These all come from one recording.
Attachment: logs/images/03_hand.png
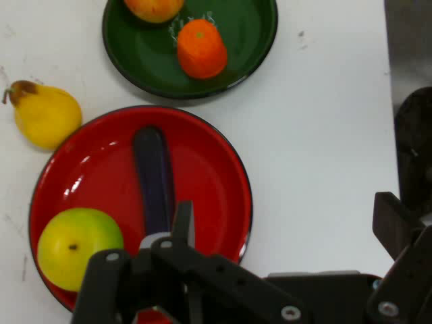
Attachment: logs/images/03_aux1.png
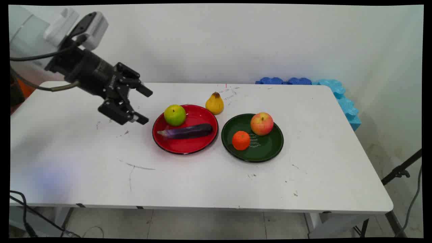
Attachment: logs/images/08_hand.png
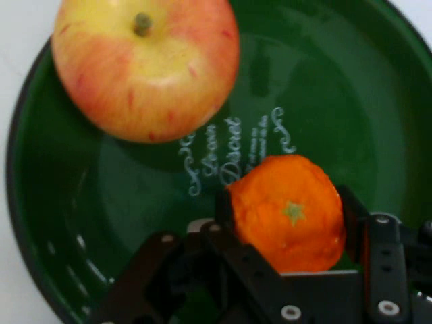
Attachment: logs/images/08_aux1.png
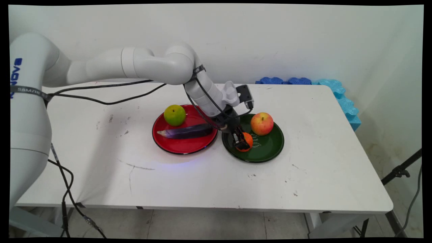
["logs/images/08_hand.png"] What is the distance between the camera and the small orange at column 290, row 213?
16 centimeters
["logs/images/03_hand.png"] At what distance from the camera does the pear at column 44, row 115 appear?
45 centimeters
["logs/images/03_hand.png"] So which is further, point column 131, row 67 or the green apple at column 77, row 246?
point column 131, row 67
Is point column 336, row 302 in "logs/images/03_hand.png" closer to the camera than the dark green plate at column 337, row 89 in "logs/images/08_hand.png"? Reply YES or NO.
YES
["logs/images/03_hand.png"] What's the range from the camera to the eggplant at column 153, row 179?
44 centimeters
